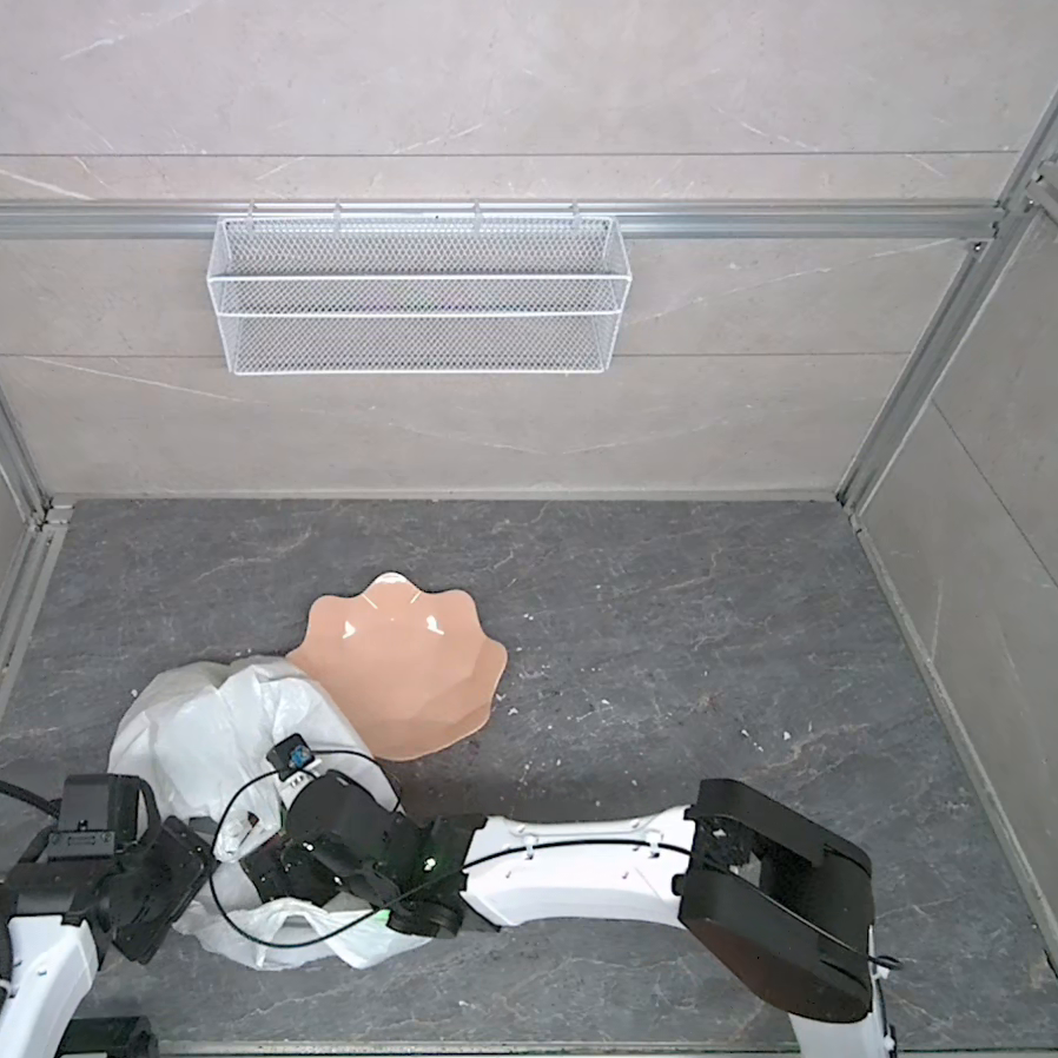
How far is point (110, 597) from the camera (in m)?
1.12
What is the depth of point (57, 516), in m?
1.25
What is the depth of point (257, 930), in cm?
69.2
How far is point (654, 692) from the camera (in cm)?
103.4
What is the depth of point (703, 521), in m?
1.21
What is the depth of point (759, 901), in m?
0.48
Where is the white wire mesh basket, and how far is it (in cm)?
(528, 304), 89.7 cm
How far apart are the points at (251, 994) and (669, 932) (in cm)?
41.4
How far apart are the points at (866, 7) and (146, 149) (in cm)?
70.4
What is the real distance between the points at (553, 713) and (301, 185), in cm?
65.2
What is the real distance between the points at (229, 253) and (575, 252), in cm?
38.0
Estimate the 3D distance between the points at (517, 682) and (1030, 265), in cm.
72.2
